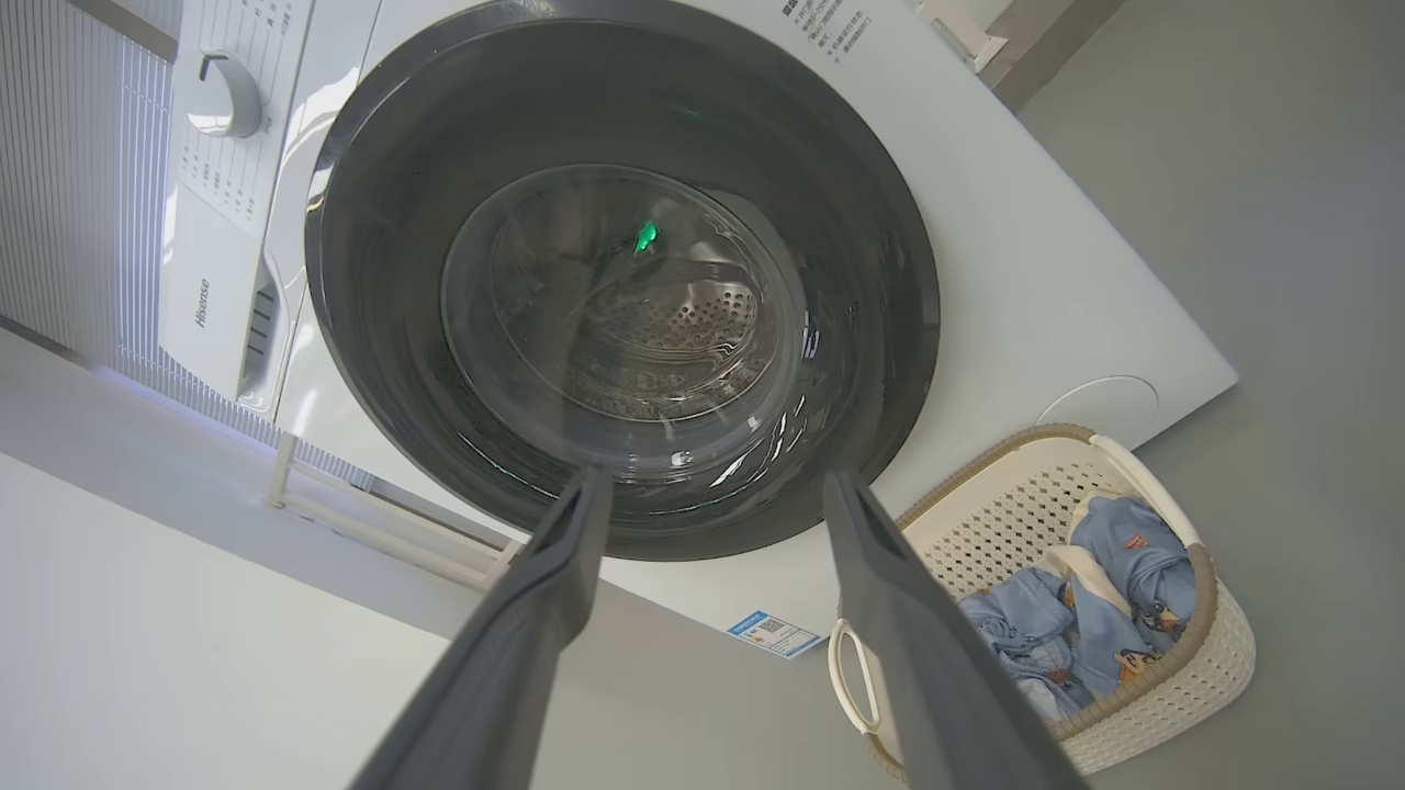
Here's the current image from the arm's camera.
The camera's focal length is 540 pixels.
**Question:** Starting at the middle of the photo, does the path to the dial head towards or away from the left border?
**Answer:** towards

**Question:** If this photo were printed on thin paper and viewed from the back against a light, which side would the blue garment at (1124, 533) be on, right or left?
**Answer:** left

**Question:** Of the left or right border of the picture, which does the dial sit away from?
**Answer:** right

**Question:** Which image half, left or right, should the arm drop a lid in so it is on the other side from the basket at (982, 525)?
**Answer:** left

